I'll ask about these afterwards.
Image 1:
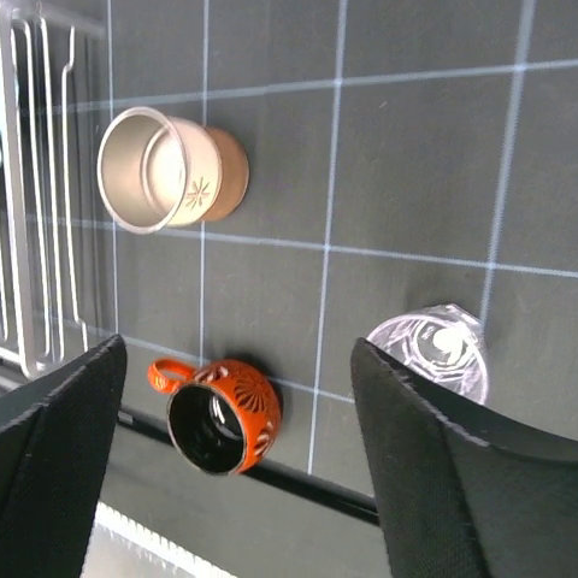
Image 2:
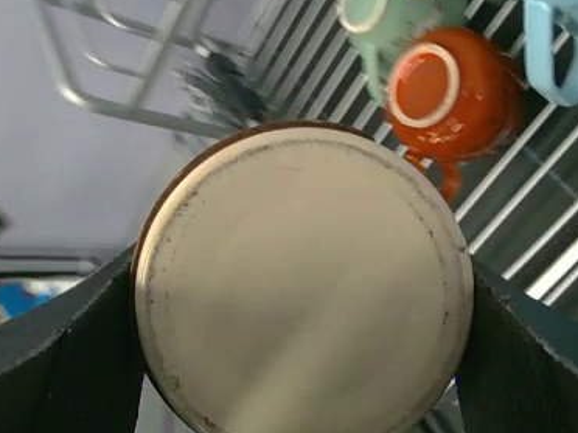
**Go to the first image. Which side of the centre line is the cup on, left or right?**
left

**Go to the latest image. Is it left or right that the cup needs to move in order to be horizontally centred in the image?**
left

